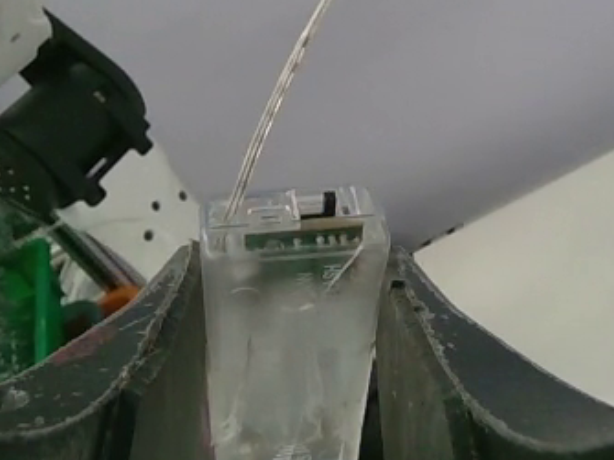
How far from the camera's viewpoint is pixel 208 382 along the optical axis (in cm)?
15.0

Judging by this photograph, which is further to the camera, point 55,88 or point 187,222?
point 187,222

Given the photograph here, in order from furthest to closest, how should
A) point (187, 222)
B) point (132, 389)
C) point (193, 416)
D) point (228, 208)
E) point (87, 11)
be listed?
point (87, 11) → point (187, 222) → point (228, 208) → point (193, 416) → point (132, 389)

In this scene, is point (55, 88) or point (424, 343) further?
point (55, 88)

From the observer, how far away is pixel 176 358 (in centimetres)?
9.7

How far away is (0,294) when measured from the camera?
75.7cm

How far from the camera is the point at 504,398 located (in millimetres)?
77

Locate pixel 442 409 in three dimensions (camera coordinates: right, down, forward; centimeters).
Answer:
(1.4, 1.9, 7.6)

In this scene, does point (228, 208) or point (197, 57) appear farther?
point (197, 57)

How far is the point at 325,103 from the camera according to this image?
2.496 feet

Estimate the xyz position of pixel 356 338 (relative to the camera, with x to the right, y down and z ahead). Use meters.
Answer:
(0.010, 0.022, 0.149)

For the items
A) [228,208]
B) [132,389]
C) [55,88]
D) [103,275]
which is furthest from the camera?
[103,275]

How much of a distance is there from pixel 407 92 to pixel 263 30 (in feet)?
0.551

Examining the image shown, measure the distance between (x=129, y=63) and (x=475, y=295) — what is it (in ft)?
1.363

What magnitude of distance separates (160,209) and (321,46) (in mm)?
330

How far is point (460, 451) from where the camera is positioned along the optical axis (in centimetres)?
6.9

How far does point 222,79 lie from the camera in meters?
0.740

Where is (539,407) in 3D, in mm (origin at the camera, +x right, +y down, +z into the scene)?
(23, 18, 73)

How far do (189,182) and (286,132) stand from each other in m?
0.124

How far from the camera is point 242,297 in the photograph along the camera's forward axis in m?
0.140

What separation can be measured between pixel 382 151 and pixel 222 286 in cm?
67.4

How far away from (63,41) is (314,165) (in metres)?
0.411

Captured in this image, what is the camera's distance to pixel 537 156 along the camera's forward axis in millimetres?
806
